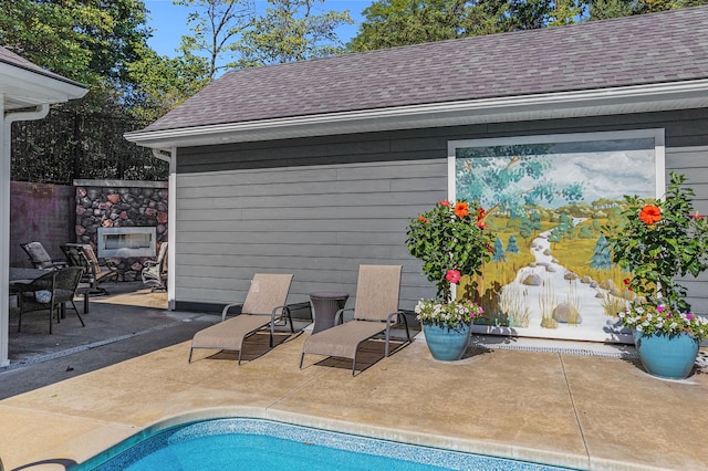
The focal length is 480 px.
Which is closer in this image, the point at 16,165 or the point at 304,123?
the point at 304,123

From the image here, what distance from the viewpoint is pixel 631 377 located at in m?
4.55

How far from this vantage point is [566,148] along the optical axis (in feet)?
19.1

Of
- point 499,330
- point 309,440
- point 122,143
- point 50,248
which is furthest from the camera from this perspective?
point 122,143

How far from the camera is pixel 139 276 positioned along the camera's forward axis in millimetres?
11719

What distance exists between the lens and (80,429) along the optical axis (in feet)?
11.1

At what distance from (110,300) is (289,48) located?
13.9 meters

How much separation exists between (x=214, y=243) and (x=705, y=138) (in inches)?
264

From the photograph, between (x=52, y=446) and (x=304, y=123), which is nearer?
(x=52, y=446)

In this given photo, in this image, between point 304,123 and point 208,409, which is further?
point 304,123

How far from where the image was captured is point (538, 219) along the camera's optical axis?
5.96 metres

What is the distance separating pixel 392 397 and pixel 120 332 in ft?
14.1

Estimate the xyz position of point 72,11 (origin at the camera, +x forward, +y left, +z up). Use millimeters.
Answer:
(15820, 9284, 7387)

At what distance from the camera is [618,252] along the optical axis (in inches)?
185

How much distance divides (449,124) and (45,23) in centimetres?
1427

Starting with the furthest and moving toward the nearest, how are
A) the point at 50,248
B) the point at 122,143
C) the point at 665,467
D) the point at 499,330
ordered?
the point at 122,143
the point at 50,248
the point at 499,330
the point at 665,467

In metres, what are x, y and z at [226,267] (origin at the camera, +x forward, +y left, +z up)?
(7.60, 2.02, -0.50)

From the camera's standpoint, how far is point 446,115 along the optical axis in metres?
5.83

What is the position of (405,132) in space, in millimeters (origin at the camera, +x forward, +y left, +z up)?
(6480, -695, 1397)

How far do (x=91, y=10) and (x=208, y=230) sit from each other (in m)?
12.9

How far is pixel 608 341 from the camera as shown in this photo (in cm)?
570

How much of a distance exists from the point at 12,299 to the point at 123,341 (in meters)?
3.98

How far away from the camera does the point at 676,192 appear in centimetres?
455
